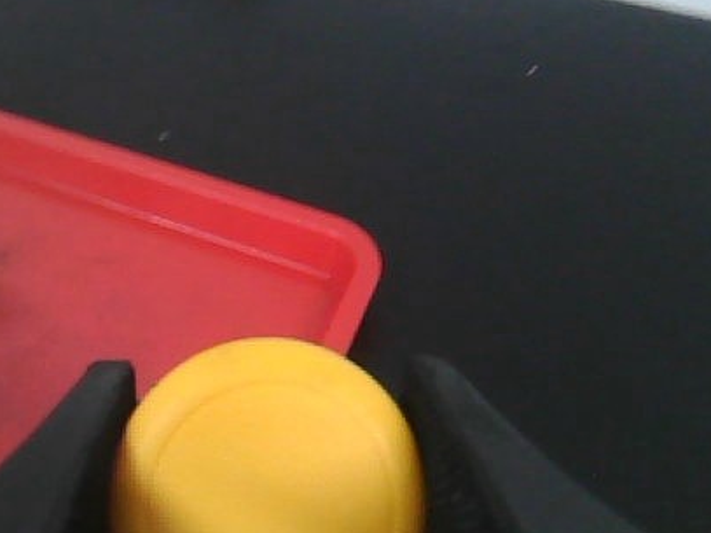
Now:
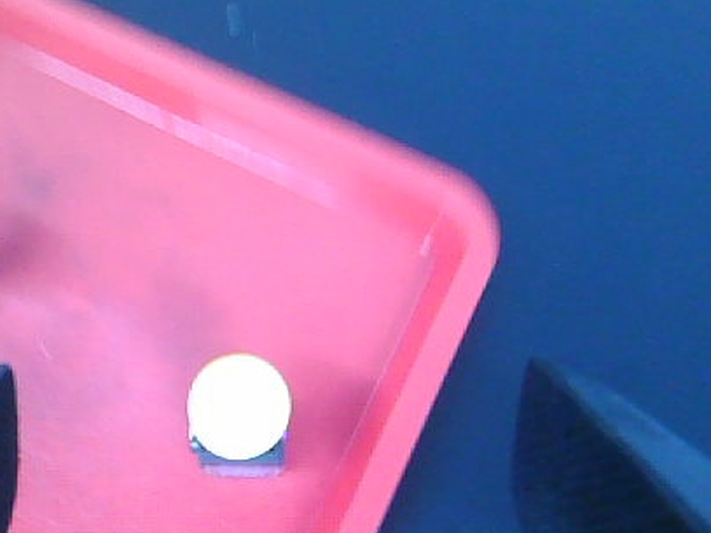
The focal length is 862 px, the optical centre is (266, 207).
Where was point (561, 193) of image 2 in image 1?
[436, 239]
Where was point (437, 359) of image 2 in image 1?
[333, 348]
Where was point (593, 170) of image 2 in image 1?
[460, 222]
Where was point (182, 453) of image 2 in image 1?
hidden
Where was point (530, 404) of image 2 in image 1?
on the gripper
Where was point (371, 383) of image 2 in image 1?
hidden
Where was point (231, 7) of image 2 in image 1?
[162, 125]
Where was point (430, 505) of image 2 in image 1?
hidden
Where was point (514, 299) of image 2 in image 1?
[402, 318]
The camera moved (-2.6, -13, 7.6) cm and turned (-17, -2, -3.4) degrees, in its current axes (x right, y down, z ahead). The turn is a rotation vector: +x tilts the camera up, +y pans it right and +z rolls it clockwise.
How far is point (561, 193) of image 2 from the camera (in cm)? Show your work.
In image 1: (436, 239)
Lens distortion: small
Without the rotation = (436, 239) rotated by (17, 2, 3.4) degrees = (479, -11)
Shift in y = -11 - 193 = -204 px
Pixels from centre = -11 - 207 = -218 px
Depth = (focal length × move down - pixels from centre × move ahead) / shift = (862 × (-13) - (-218) × 7.6) / (-204) = (-11206 - (-1656.8)) / (-204) = -9549.2 / (-204) = 46.8 cm
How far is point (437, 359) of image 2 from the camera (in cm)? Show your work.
In image 1: (333, 348)
Lens distortion: small
Without the rotation = (333, 348) rotated by (17, 2, 3.4) degrees = (362, 95)
Shift in y = 95 - 359 = -264 px
Pixels from centre = 95 - 207 = -112 px
Depth = (focal length × move down - pixels from centre × move ahead) / shift = (862 × (-13) - (-112) × 7.6) / (-264) = (-11206 - (-851.2)) / (-264) = -10354.8 / (-264) = 39.2 cm
